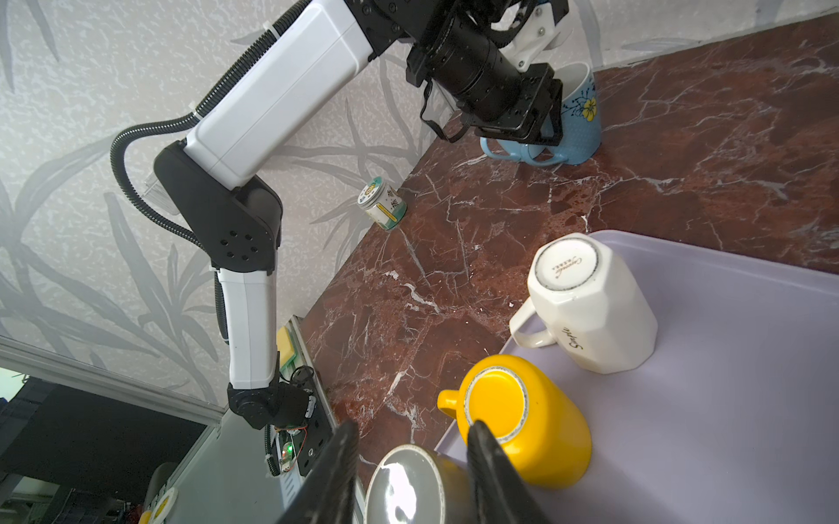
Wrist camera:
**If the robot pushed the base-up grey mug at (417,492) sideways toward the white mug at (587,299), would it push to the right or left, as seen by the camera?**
right

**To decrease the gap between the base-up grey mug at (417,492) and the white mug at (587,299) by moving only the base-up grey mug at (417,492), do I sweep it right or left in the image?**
right

